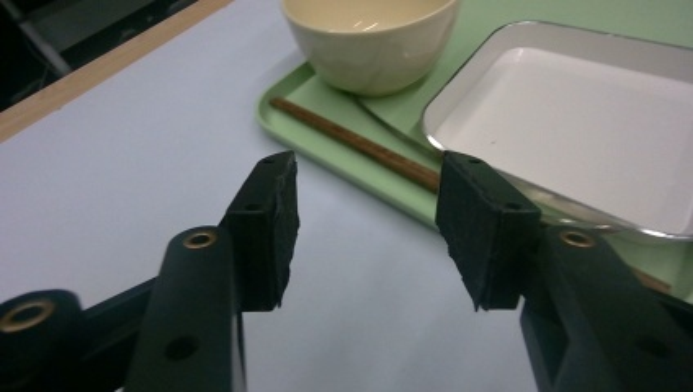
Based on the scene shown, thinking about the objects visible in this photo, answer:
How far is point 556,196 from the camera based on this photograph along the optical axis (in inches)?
6.99

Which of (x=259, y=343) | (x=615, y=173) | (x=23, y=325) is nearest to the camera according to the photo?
(x=23, y=325)

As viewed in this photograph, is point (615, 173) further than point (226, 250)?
Yes

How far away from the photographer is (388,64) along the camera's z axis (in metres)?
0.22

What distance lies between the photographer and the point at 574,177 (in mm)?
200

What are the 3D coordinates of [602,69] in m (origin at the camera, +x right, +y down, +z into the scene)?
(0.185, -0.092, 0.255)

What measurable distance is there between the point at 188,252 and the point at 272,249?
0.02m

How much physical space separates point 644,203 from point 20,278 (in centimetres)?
35.2

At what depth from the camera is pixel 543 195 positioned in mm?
183

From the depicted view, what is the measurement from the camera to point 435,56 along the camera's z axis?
0.24 meters

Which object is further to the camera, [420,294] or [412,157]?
[412,157]

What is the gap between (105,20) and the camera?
151.3cm

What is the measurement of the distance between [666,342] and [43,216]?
0.31m

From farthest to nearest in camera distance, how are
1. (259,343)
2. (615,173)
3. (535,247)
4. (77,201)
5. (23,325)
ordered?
(77,201) > (615,173) > (259,343) > (535,247) > (23,325)

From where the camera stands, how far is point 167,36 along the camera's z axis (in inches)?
16.57

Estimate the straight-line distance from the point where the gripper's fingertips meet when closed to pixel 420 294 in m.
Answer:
0.09

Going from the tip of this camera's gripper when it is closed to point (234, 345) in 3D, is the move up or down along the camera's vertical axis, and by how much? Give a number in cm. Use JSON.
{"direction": "down", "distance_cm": 2.7}

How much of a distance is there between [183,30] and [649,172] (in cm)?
46.8

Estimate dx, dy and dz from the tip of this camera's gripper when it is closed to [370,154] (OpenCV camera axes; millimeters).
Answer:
(10, -22, 116)

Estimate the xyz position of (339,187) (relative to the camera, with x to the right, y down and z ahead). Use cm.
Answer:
(-0.5, -0.6, 22.0)

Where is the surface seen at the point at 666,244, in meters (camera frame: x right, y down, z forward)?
(0.152, 0.023, 0.167)

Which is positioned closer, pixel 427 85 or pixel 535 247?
pixel 535 247

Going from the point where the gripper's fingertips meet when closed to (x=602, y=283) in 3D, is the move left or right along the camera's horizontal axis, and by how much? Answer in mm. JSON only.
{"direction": "right", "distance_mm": 41}

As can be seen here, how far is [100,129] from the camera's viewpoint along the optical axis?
0.29m

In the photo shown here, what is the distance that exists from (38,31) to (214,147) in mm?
1654

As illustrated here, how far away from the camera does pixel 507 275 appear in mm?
81

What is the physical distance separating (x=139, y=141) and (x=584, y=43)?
1.167 feet
